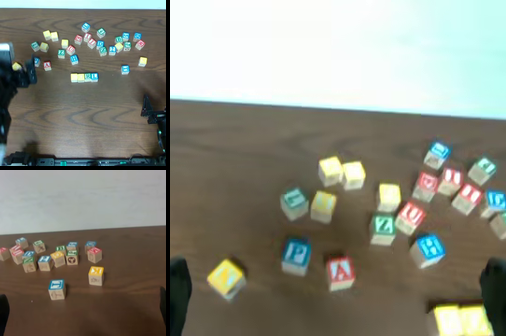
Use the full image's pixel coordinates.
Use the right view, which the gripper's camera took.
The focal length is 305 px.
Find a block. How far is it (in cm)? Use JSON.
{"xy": [339, 271], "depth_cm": 36.9}
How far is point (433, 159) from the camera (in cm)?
51.7
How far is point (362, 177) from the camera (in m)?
0.464
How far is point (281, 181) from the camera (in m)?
0.481
